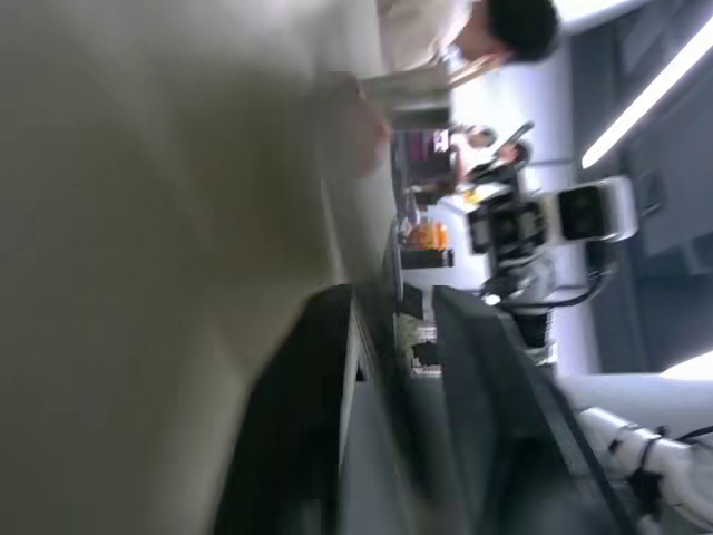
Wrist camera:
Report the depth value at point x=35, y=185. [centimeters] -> 6.2 cm.
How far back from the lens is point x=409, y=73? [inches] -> Depth: 5.4 in.
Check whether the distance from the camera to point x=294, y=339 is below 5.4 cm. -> no
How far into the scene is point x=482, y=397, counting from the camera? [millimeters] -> Maybe 65 mm.
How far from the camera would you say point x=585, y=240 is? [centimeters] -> Roughly 32.3 cm from the viewpoint.
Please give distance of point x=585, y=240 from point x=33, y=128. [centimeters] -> 33.9 cm
